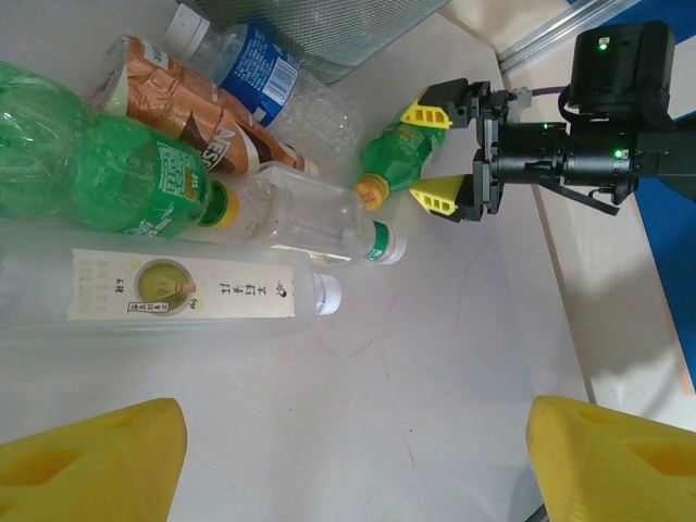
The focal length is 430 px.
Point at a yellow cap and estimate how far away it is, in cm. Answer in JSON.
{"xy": [373, 187], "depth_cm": 37.9}
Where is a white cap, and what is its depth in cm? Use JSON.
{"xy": [187, 29], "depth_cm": 28.6}
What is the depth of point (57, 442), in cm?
7.2
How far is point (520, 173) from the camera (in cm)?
38.0
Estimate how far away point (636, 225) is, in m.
0.690
